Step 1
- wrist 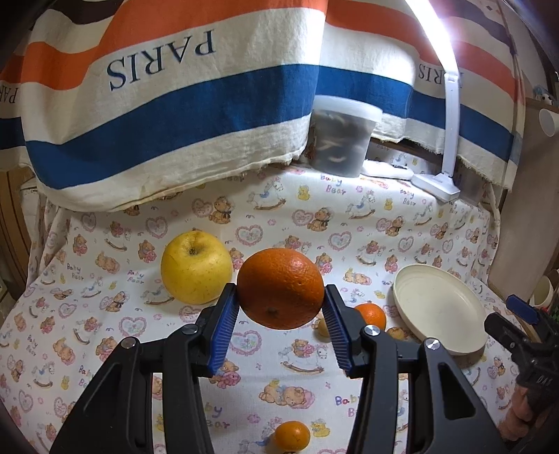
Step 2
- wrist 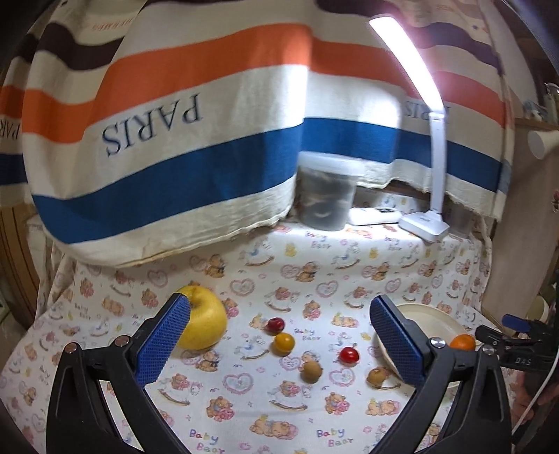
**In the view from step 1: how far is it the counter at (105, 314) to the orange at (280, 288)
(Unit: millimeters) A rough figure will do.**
Roughly 247 millimetres in a straight line.

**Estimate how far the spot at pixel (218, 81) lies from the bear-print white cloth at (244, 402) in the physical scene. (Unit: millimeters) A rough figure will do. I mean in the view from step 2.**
I'd say 357 millimetres.

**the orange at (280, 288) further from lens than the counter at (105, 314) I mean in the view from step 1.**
no

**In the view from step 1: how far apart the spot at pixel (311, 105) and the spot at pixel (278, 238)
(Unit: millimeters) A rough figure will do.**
180 millimetres or so.

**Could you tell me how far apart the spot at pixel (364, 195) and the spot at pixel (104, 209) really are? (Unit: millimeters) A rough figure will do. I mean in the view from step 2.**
I'd say 439 millimetres.

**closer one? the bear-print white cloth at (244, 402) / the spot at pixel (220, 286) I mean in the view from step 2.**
Going with the bear-print white cloth at (244, 402).

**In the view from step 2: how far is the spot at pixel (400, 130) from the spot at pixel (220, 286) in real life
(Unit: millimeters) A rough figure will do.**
Straight line: 445 millimetres.

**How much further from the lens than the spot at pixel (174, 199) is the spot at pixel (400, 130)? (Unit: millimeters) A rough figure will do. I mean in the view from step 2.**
Something like 132 millimetres.

